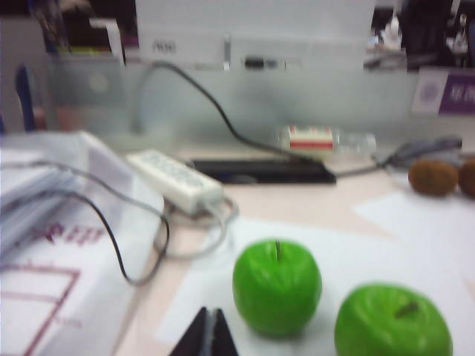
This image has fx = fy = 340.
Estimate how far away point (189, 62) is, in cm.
81.7
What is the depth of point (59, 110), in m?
0.633
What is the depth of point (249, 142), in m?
0.688
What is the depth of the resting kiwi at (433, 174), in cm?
55.0
